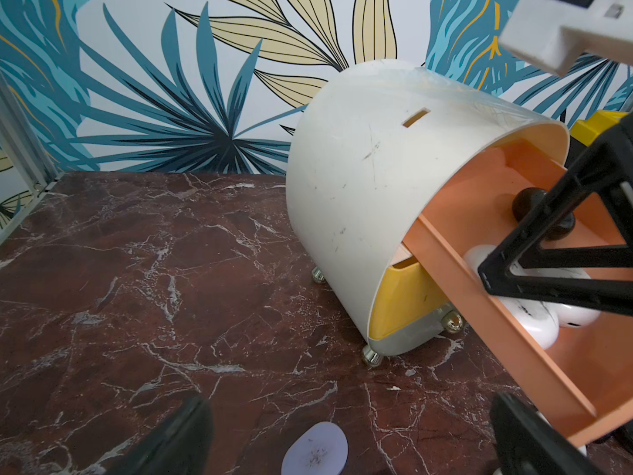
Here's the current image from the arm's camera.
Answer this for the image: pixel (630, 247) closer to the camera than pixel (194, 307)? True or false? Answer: True.
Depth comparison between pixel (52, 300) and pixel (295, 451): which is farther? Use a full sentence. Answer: Between pixel (52, 300) and pixel (295, 451), the one lying at greater depth is pixel (52, 300).
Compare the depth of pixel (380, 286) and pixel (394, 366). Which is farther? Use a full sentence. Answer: In this photo, of pixel (380, 286) and pixel (394, 366), the more distant one is pixel (394, 366).
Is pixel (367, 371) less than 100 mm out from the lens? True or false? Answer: False.
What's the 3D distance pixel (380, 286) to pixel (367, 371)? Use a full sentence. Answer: As the crow flies, pixel (380, 286) to pixel (367, 371) is 162 mm.
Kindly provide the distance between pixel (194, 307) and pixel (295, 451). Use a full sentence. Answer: Between pixel (194, 307) and pixel (295, 451), the distance is 200 mm.
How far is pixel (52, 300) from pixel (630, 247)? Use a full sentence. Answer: A straight line from pixel (52, 300) to pixel (630, 247) would be 502 mm long.
